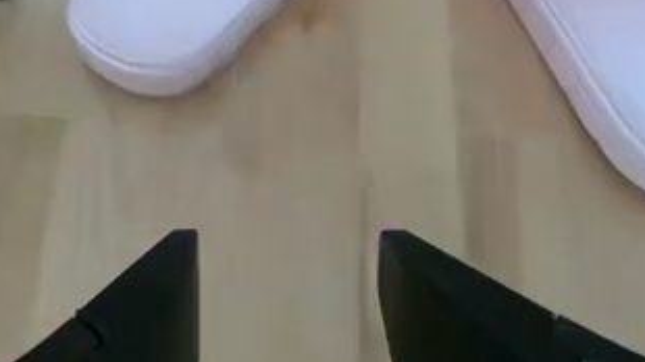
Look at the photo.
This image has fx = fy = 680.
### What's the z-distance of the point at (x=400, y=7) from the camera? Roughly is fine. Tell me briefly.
14 inches or so.

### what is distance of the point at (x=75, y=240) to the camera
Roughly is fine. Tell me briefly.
Approximately 12 inches.

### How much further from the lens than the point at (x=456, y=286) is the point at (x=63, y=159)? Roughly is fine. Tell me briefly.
Roughly 9 inches.

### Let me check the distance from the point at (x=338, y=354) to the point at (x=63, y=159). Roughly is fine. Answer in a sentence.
It's about 6 inches.

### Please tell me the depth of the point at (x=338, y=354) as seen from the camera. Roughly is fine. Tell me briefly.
11 inches or so.

